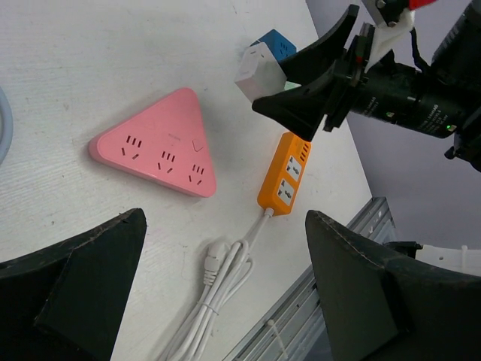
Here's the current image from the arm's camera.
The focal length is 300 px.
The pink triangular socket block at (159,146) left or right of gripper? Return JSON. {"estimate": "left"}
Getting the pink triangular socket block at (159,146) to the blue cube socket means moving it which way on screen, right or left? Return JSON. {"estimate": "right"}
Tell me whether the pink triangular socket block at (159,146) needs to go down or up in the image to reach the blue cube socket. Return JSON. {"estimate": "up"}
